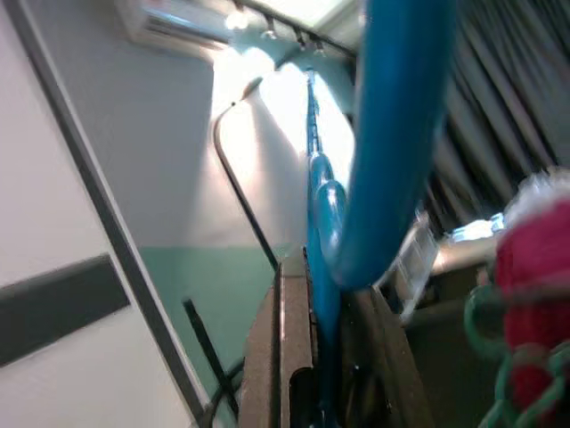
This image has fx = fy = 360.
please estimate depth for the point at [86, 201]
Measure in cm. Leave out the unit.
=> 98.1
What's the depth of the point at [342, 300] in this frame? Measure in cm. Leave out the unit.
=> 7.4
I'm trying to figure out if the point at [274, 397] or the point at [53, 108] is closer to the camera. Which?
=> point at [274, 397]
Depth-wise, which is further back, the point at [36, 53] or the point at [259, 315]?
=> point at [36, 53]
Depth to the point at [365, 309], please. Measure in cm. Leave out the unit.
=> 7.5
